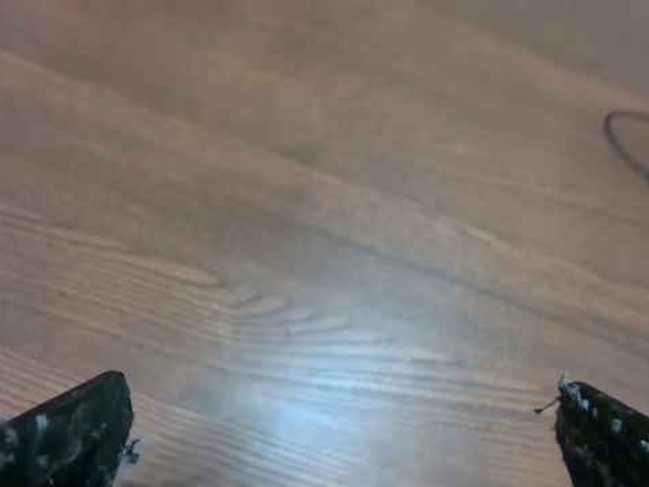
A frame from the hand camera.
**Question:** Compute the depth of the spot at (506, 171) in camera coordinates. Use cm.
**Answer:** 56.7 cm.

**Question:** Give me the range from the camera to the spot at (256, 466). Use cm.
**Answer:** 37.7 cm.

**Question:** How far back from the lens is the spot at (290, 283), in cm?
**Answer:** 45.0 cm.

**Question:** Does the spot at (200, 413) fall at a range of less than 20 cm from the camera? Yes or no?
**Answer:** No.

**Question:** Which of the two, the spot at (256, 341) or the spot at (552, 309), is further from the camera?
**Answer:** The spot at (552, 309).

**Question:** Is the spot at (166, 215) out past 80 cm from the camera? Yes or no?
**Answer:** No.

